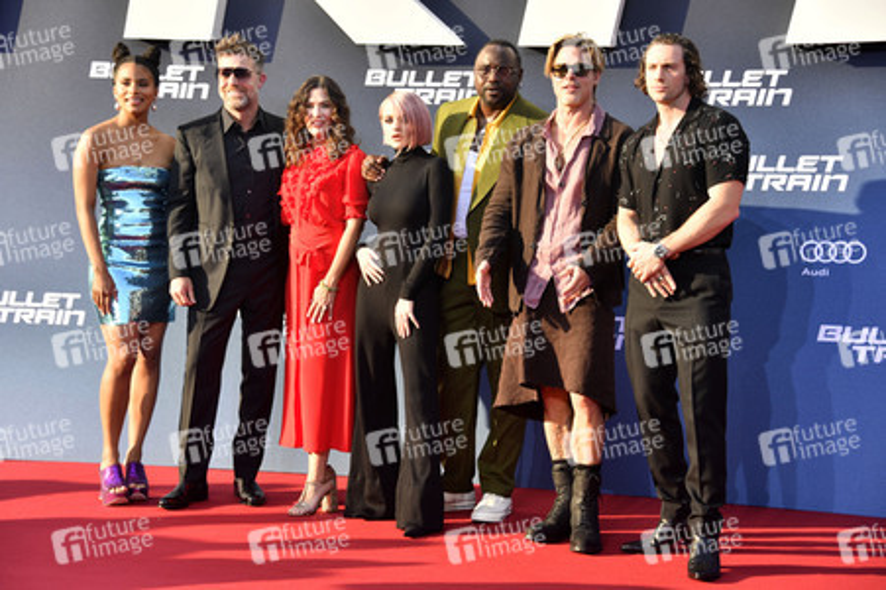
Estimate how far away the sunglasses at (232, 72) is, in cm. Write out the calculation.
Opposite edges: (219, 73), (251, 73)
True size parallel to the image plane ≈ 12.7 cm
Size in the image = 251 - 219 = 32 px
Focal length ≈ 2090 px
Distance = focal length × true size / size in the image = 2090 × 12.7 / 32 = 829.5 cm
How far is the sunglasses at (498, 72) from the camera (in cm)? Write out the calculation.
Opposite edges: (474, 71), (521, 71)
True size parallel to the image plane ≈ 19.0 cm
Size in the image = 521 - 474 = 47 px
Distance = focal length × true size / size in the image = 2090 × 19.0 / 47 = 844.9 cm
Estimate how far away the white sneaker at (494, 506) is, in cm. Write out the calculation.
Opposite edges: (472, 510), (512, 510)
True size parallel to the image plane ≈ 15.3 cm
Size in the image = 512 - 472 = 40 px
Distance = focal length × true size / size in the image = 2090 × 15.3 / 40 = 799.4 cm
